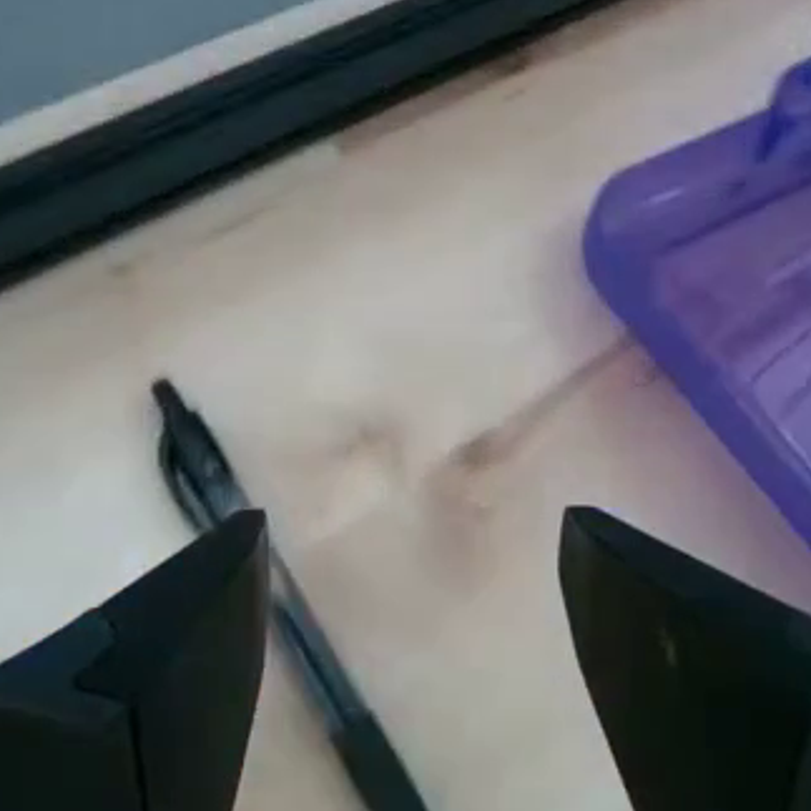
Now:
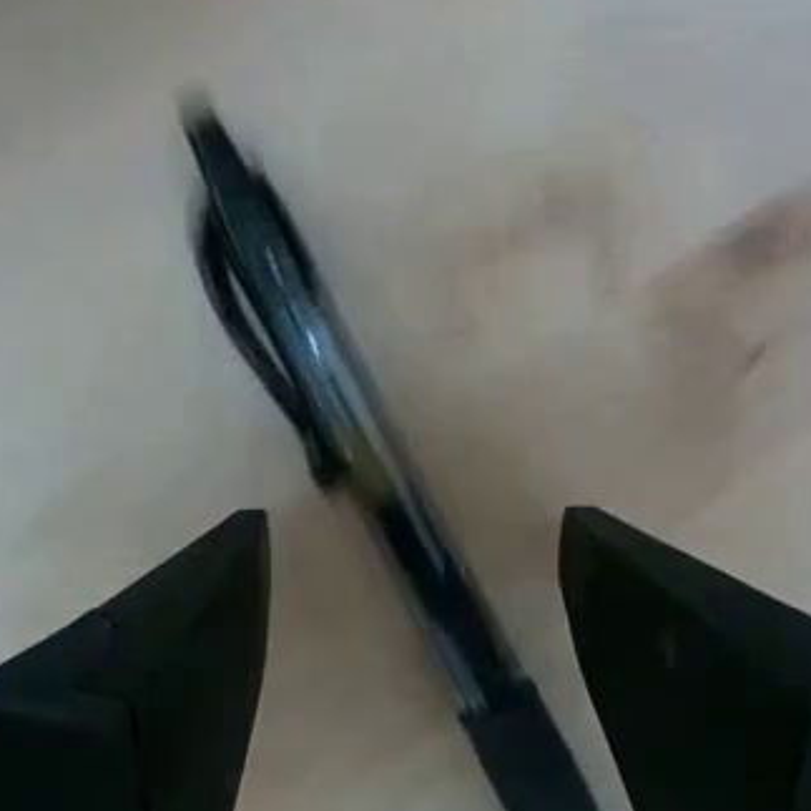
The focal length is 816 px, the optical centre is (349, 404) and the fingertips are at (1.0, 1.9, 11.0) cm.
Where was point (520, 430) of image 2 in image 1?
[353, 562]
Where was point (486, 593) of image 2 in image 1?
[338, 659]
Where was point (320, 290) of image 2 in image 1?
[234, 480]
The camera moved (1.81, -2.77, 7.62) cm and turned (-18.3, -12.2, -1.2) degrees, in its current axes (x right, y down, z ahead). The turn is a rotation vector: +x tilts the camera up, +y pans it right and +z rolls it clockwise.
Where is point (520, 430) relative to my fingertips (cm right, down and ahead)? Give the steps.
In image 1: (353, 562)
Lens distortion: small
Corrected for the turn = (353, 562) rotated by (18.3, 12.2, 1.2) degrees = (530, 300)
Parallax in y = 300 - 430 = -130 px
Pixels from centre = 300 - 404 = -104 px
Depth = (focal length * move down - pixels from centre * move ahead) / parallax = (816 * (-2.77) - (-104) * 7.62) / (-130) = (-2260.32 - (-792.48)) / (-130) = -1467.84 / (-130) = 11.3 cm
Right of the camera = (x - centre x) * depth / focal length = (520 - 349) * 11.3 / 816 = 2.4 cm
Down from the camera = (y - centre y) * depth / focal length = (430 - 404) * 11.3 / 816 = 0.4 cm
From the fingertips = (right, down, depth) - fingertips = (2.4, 0.4, 11.3) - (1.0, 1.9, 11.0) = (1.4, -1.5, 0.3) cm
Would closing now pinch that exact spot? maybe
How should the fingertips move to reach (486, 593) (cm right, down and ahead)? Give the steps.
In image 1: (338, 659)
Lens distortion: small
Corrected for the turn = (338, 659) rotated by (18.3, 12.2, 1.2) degrees = (509, 393)
Parallax in y = 393 - 593 = -200 px
Pixels from centre = 393 - 404 = -11 px
Depth = (focal length * move down - pixels from centre * move ahead) / parallax = (816 * (-2.77) - (-11) * 7.62) / (-200) = (-2260.32 - (-83.82)) / (-200) = -2176.5 / (-200) = 10.9 cm
Right of the camera = (x - centre x) * depth / focal length = (486 - 349) * 10.9 / 816 = 1.8 cm
Down from the camera = (y - centre y) * depth / focal length = (593 - 404) * 10.9 / 816 = 2.5 cm
From the fingertips = (right, down, depth) - fingertips = (1.8, 2.5, 10.9) - (1.0, 1.9, 11.0) = (0.8, 0.6, -0.1) cm
Would closing now pinch that exact spot? yes
